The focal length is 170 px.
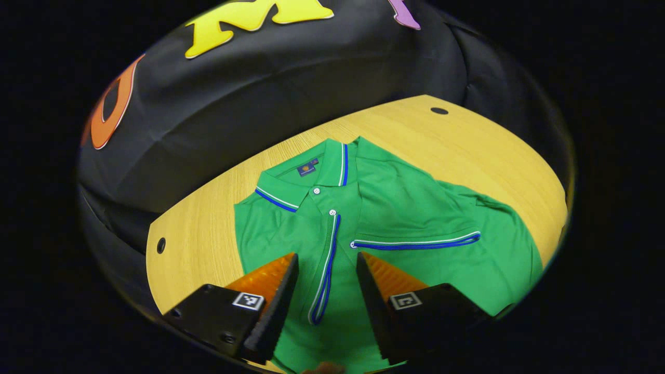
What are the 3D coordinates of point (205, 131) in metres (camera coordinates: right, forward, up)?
(-0.275, 0.265, 0.148)

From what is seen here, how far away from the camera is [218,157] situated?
32.5 centimetres

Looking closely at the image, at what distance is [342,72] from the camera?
0.306 m

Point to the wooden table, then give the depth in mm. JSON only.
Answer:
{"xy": [467, 145], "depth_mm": 228}

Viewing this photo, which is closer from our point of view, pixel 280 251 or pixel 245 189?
pixel 280 251

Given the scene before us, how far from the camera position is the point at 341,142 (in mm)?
312

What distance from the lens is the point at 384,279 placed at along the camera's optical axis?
0.307 ft

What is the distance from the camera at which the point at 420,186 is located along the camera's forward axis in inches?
7.35

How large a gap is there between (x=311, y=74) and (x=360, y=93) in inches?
5.70

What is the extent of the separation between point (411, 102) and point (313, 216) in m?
0.480

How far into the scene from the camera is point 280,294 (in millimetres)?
78

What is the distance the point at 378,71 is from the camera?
12.55 inches

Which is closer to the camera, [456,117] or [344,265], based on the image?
[344,265]

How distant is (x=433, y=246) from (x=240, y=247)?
0.240m

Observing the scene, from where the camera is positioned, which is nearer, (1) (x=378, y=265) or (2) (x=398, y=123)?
(1) (x=378, y=265)

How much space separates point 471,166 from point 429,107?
0.933 ft

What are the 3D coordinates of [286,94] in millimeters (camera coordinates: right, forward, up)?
(-98, 298, 241)

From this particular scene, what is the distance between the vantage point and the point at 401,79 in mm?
364

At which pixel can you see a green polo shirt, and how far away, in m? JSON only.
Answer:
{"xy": [395, 208], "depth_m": 0.180}
